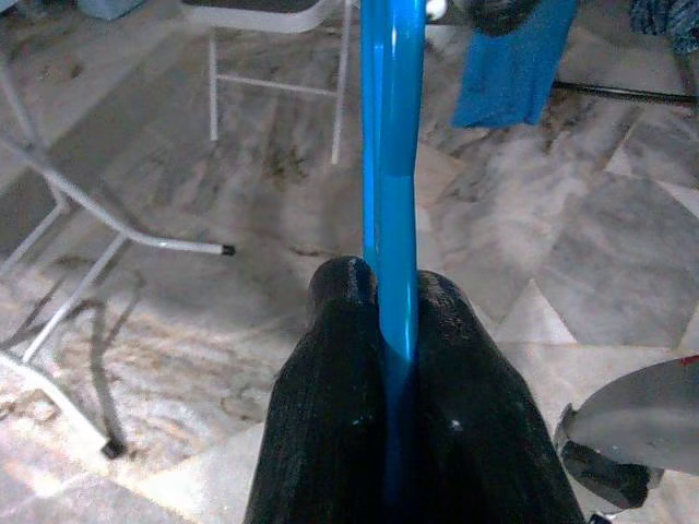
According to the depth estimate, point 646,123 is 1.25m from the camera.
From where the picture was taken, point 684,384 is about 0.32m away.
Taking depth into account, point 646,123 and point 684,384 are 1.20m apart.
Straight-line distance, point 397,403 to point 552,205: 1.16m.
